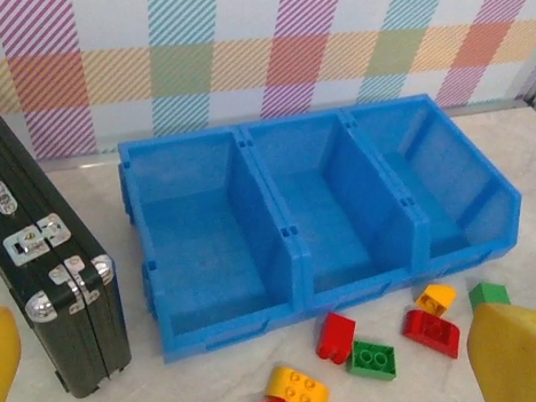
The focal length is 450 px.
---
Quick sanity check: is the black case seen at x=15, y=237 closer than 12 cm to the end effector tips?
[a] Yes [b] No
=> b
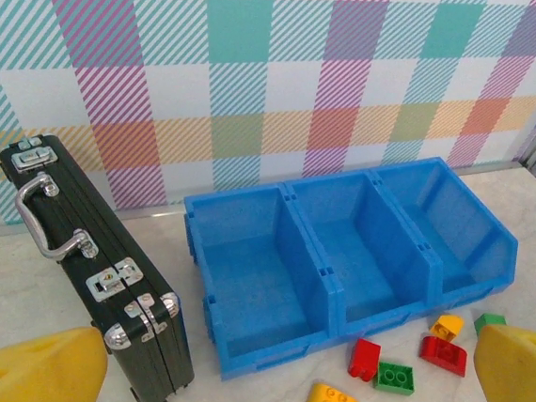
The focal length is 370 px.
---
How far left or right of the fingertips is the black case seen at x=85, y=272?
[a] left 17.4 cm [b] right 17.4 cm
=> a
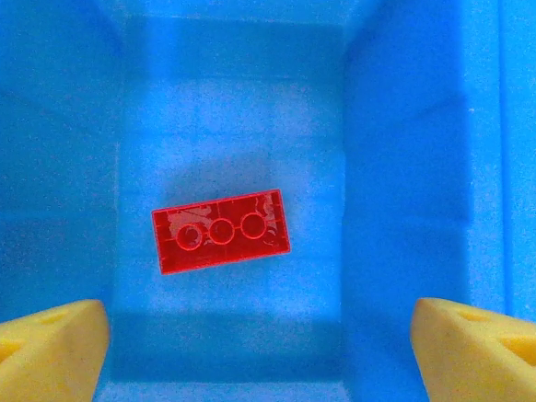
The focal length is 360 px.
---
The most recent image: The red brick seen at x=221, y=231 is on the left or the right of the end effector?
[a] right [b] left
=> b
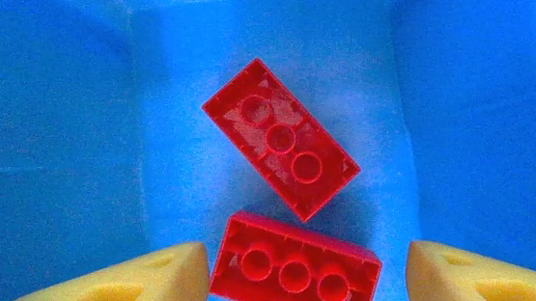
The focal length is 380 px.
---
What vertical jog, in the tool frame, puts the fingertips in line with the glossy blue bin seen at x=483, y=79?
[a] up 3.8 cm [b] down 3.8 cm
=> a
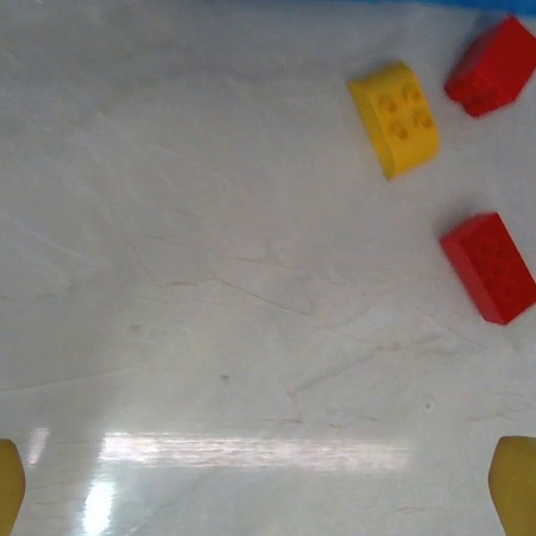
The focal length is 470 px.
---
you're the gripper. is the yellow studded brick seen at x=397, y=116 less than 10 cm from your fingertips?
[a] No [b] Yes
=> a
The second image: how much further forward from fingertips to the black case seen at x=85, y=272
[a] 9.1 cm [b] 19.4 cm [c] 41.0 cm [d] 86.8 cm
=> b
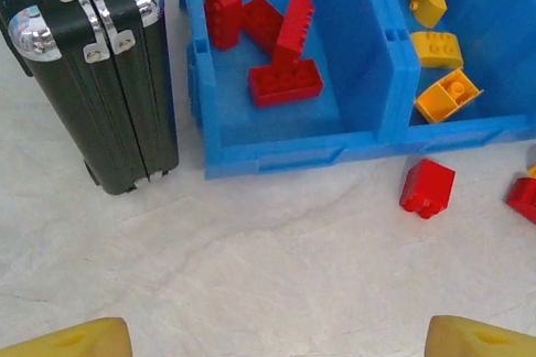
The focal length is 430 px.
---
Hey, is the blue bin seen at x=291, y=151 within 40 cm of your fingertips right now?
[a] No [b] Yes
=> b
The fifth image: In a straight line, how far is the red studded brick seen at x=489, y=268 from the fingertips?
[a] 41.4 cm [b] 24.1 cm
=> b
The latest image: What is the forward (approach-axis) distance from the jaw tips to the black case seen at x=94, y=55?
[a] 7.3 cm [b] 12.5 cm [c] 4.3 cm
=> b
